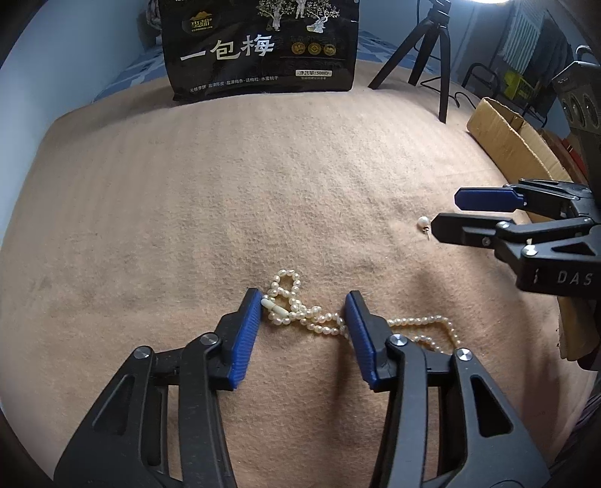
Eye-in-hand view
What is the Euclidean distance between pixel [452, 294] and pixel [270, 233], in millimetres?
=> About 127 millimetres.
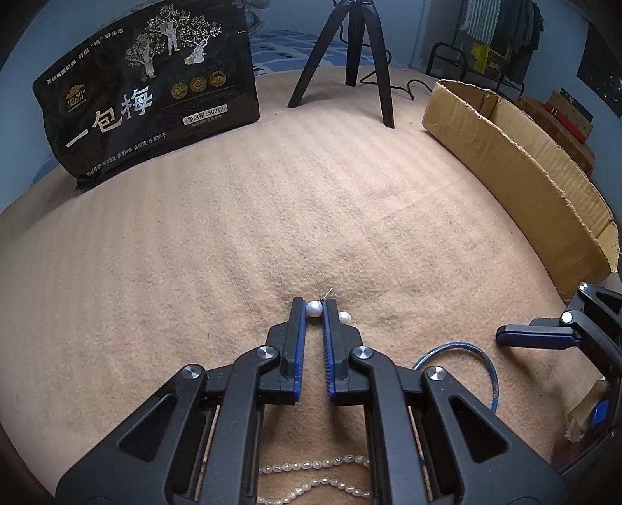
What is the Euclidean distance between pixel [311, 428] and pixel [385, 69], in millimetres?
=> About 316 millimetres.
